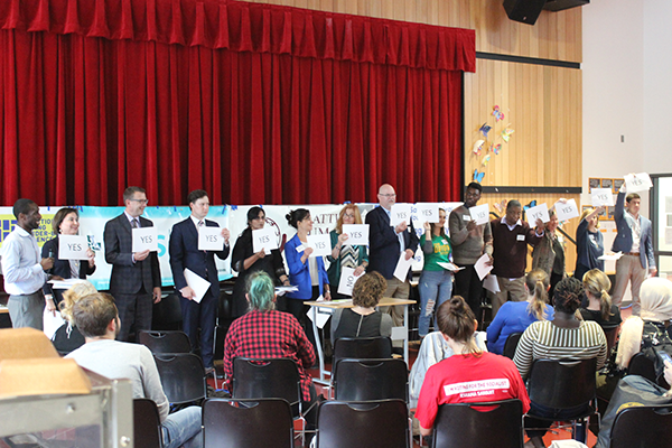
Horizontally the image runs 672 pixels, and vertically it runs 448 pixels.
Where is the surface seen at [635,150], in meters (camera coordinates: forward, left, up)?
(9.71, -5.35, 1.31)

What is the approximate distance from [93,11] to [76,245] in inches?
120

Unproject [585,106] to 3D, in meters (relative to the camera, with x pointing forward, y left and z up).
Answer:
(9.32, -4.27, 2.00)

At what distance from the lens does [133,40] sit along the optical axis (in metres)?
6.34

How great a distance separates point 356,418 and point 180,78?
540 cm

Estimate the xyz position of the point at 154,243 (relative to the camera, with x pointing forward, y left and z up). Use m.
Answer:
(4.86, 1.62, -0.17)

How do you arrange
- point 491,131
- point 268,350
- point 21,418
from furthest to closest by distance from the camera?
point 491,131
point 268,350
point 21,418

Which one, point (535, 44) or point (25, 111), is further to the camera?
point (535, 44)

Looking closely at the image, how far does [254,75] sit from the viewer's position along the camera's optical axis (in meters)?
6.96

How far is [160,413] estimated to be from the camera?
253 centimetres

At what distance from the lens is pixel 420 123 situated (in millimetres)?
8102

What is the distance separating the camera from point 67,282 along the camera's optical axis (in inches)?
178

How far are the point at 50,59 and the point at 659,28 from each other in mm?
9649

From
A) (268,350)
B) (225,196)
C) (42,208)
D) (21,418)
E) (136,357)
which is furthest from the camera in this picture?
(225,196)

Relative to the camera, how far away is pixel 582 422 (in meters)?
3.30

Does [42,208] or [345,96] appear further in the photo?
[345,96]

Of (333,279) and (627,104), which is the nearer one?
(333,279)

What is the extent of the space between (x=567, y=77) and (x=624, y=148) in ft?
5.73

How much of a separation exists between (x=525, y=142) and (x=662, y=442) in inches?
276

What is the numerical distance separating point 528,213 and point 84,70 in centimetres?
544

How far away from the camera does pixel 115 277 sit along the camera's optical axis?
192 inches

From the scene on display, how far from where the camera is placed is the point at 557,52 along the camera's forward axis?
9023 millimetres

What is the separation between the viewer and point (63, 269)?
15.6ft
